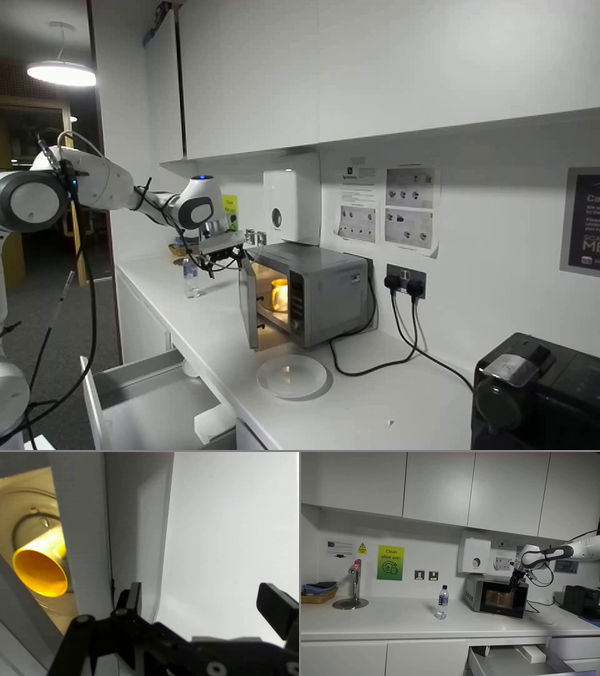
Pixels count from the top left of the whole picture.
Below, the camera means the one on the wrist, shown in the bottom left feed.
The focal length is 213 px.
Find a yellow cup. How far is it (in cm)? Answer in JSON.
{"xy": [40, 562], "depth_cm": 32.2}
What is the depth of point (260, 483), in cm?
31.1
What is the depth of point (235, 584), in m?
0.415
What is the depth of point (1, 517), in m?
0.379
